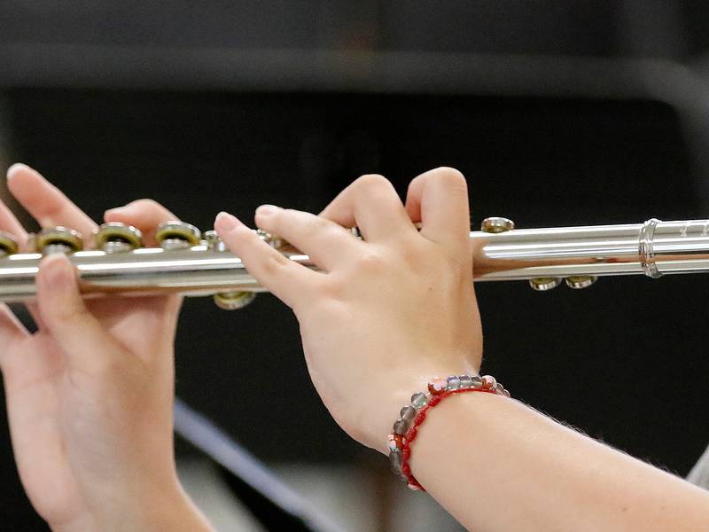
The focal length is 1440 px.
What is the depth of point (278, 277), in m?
0.61
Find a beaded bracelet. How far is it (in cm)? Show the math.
Position in the image: (419, 415)
Endpoints: (389, 461), (471, 375)
Size in the image = √((471 - 389)² + (461 - 375)²) = 119 px
Physical size ≈ 4.5 cm
Distance = focal length × physical size / size in the image = 1440 × 4.5 / 119 = 54.5 cm
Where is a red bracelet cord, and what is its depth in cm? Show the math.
Position in the image: (416, 431)
Endpoints: (401, 472), (452, 390)
Size in the image = √((452 - 401)² + (472 - 390)²) = 97 px
Physical size ≈ 3.6 cm
Distance = focal length × physical size / size in the image = 1440 × 3.6 / 97 = 53.4 cm
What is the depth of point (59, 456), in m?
0.75
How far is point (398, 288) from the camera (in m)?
0.58
